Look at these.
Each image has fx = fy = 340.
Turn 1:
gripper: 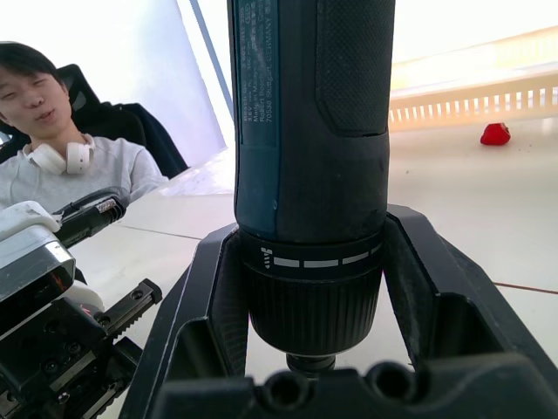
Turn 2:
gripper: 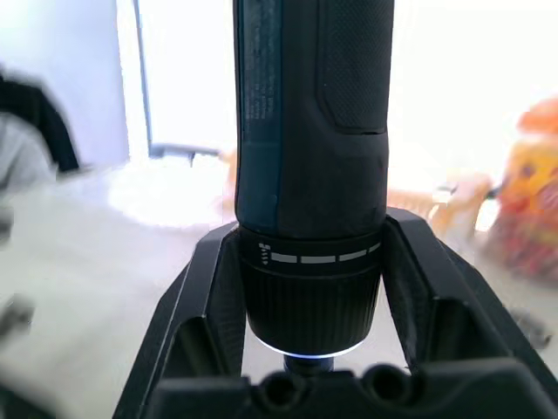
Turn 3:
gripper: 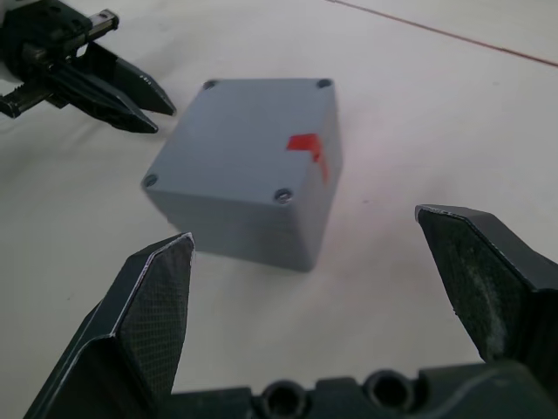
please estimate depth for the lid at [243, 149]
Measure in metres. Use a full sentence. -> The camera sees the lid at [243, 149] at a depth of 0.143 metres.
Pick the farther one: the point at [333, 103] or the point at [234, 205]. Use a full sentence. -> Of the point at [333, 103] and the point at [234, 205], the one sitting further away is the point at [333, 103].
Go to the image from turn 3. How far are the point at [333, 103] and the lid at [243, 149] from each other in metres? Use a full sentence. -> The distance of the point at [333, 103] from the lid at [243, 149] is about 0.053 metres.
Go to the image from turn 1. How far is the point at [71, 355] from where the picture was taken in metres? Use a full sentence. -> The point at [71, 355] sits 0.140 metres from the camera.
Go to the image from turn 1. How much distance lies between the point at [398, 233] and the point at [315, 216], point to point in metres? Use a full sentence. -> Between the point at [398, 233] and the point at [315, 216], the distance is 0.020 metres.
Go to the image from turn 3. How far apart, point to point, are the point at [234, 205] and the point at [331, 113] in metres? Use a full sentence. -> The distance from the point at [234, 205] to the point at [331, 113] is 0.067 metres.
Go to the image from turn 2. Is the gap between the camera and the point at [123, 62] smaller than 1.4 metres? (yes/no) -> Yes.
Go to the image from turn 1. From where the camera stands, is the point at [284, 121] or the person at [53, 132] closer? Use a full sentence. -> Comparing the point at [284, 121] and the person at [53, 132], the smaller distance from the camera belongs to the point at [284, 121].
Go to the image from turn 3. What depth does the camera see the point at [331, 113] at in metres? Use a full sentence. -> From the lens, the point at [331, 113] is about 0.161 metres away.
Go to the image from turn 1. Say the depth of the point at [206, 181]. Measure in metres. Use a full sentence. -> The distance between the lens and the point at [206, 181] is 0.626 metres.
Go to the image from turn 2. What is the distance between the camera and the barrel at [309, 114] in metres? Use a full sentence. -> In camera coordinates, the barrel at [309, 114] has a depth of 0.068 metres.
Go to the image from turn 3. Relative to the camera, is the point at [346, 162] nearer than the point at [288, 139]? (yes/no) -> No.
